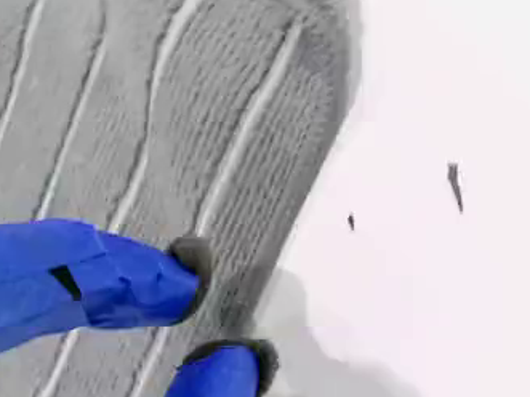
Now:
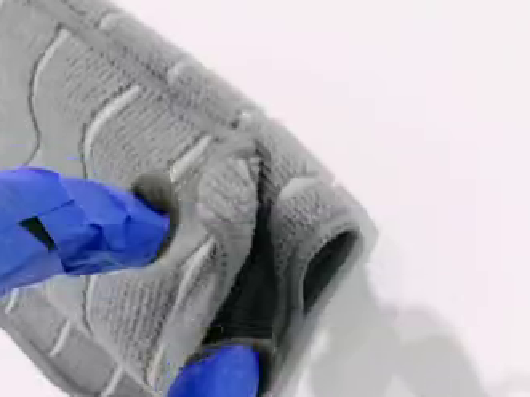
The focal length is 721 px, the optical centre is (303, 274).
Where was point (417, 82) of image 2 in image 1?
out of view
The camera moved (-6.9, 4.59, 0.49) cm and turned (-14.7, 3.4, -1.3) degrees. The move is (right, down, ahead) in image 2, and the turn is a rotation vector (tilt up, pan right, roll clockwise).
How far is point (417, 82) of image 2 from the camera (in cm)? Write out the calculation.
In image 1: out of view, so can't triangulate
Estimated depth ≈ 16.8 cm
